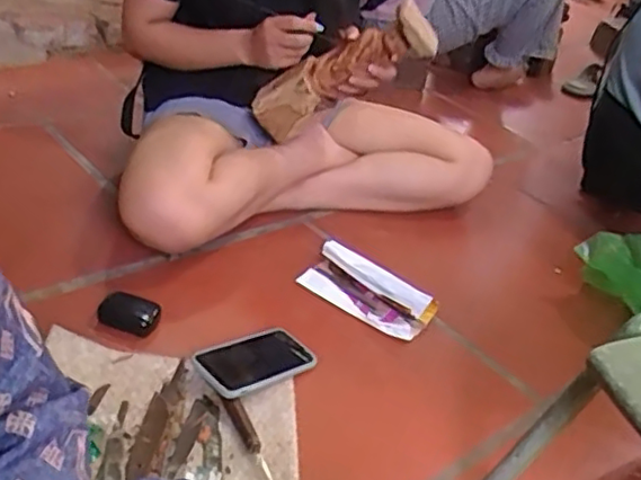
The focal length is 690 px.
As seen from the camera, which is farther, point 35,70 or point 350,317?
point 35,70

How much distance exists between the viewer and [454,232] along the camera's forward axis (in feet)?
4.06

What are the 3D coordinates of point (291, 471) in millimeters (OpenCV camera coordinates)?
(-31, 247, 728)

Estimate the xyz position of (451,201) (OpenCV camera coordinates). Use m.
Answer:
(0.232, -0.069, 1.244)

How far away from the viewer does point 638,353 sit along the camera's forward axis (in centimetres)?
58.1

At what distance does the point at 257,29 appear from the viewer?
100.2cm

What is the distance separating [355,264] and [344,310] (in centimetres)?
10.1

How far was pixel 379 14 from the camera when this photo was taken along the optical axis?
161.0 cm

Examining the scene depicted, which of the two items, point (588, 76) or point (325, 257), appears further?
point (588, 76)

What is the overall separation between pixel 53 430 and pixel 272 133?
88.3 cm

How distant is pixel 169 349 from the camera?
85.6 centimetres

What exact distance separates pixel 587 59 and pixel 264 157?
1689 millimetres

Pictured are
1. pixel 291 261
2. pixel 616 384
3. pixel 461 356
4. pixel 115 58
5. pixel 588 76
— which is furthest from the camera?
pixel 588 76

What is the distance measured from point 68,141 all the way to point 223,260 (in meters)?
0.44

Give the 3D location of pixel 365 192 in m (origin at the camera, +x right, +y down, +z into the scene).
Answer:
(0.079, -0.084, 1.225)

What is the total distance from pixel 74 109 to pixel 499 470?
3.420 feet

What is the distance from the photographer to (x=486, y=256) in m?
1.19

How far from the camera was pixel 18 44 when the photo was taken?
4.818ft

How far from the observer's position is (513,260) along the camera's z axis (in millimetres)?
1193

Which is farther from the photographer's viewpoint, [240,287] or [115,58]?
[115,58]

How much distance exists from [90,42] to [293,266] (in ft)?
2.92

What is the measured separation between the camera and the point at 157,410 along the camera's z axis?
77.3 cm

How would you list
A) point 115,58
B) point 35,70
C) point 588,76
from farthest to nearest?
point 588,76
point 115,58
point 35,70
